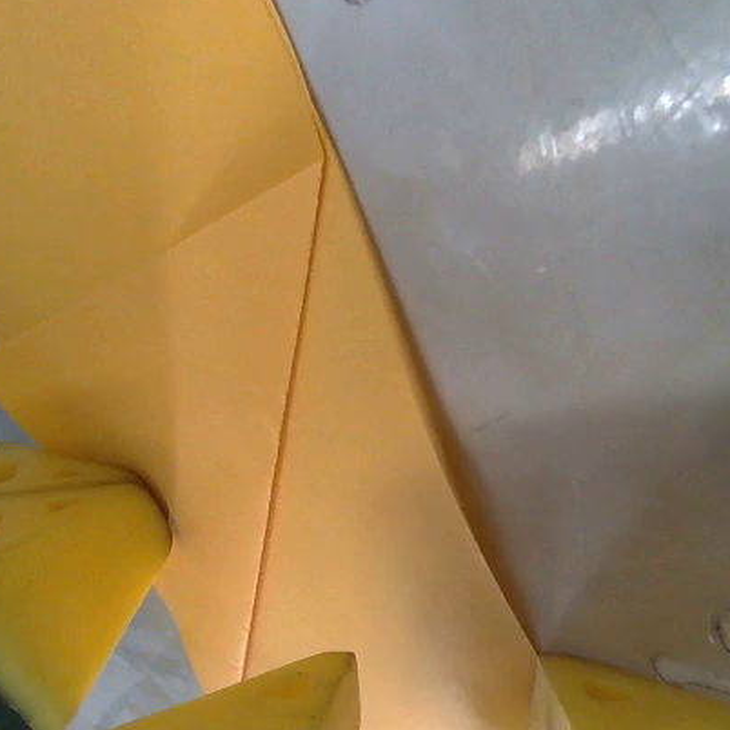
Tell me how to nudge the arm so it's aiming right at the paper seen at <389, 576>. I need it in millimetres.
Left: 8 mm; up: 9 mm.
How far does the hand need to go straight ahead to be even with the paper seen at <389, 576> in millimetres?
12 mm.
